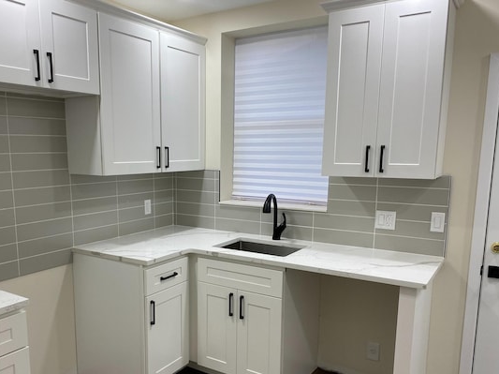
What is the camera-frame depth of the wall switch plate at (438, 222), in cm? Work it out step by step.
Opposite edges: (437, 212), (437, 232)
Physical size across the view ≈ 11.9 cm
Size in pixels = 232 - 212 = 20 px
Focal length ≈ 450 px
Depth = focal length · physical size / size in pixels = 450 · 11.9 / 20 = 267.8 cm
